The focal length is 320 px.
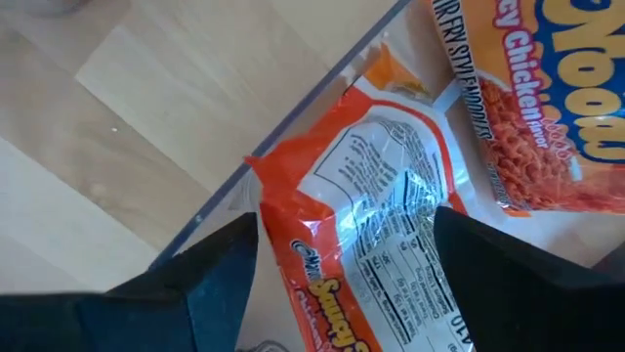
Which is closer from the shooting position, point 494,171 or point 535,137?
point 535,137

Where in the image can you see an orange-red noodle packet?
(361,211)

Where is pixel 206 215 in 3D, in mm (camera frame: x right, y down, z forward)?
(-56, 20, 167)

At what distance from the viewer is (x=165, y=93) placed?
5.94 inches

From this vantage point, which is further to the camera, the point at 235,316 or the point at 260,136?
the point at 260,136

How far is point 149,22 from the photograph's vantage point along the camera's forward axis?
143mm

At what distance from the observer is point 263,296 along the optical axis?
0.18 metres

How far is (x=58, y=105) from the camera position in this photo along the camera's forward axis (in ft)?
0.48

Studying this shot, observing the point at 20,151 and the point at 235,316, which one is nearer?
the point at 235,316

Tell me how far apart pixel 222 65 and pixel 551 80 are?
0.459ft

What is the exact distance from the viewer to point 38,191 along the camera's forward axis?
0.509 ft

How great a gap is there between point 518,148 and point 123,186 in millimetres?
195

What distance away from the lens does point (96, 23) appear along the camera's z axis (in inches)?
5.57

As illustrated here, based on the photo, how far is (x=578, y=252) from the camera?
0.20 metres

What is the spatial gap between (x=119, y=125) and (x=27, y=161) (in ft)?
0.16

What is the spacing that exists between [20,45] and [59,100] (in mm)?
26

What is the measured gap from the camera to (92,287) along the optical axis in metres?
0.17

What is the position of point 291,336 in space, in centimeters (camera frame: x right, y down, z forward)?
(-1.3, 9.6, 18.9)
